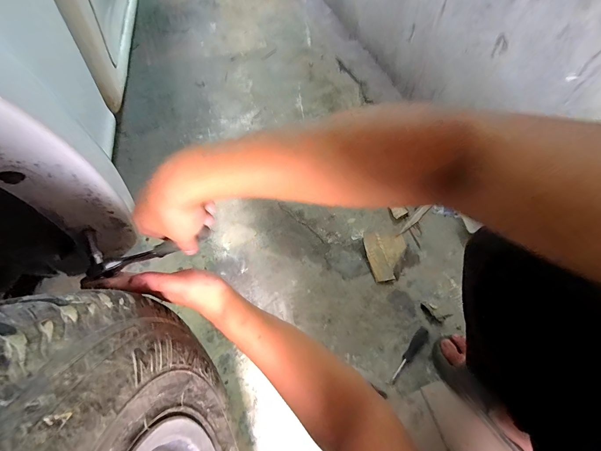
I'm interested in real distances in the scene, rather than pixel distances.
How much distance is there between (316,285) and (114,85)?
24.23 inches

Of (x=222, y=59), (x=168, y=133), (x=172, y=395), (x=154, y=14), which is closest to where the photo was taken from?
(x=172, y=395)

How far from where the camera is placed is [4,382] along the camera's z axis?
0.151 metres

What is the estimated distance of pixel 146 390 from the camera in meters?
0.259

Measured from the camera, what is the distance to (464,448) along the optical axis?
566 mm

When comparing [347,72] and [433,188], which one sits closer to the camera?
[433,188]

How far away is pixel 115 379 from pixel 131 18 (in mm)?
870

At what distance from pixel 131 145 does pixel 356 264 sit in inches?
34.45

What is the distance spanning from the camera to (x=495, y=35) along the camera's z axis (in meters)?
0.721

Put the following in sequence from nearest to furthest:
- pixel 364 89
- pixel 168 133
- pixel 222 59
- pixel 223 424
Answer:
1. pixel 223 424
2. pixel 168 133
3. pixel 364 89
4. pixel 222 59

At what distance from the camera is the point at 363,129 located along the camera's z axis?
0.213m

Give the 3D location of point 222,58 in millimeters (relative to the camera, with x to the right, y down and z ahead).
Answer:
(-369, -787, 1344)

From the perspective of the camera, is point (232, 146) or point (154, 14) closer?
point (232, 146)

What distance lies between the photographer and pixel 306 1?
170.1 cm

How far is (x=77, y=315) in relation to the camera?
8.59 inches

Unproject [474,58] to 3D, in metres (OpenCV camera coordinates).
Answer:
(0.491, -0.470, 0.804)

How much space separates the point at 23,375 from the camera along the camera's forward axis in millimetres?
160

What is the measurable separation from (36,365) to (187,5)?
214.5 cm

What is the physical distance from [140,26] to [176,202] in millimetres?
1742

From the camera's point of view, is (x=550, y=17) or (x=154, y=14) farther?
(x=154, y=14)

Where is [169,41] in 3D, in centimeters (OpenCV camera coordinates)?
(-66.6, -93.4, 145.4)

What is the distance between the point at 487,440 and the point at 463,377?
4.43 inches

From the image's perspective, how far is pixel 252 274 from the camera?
764 mm
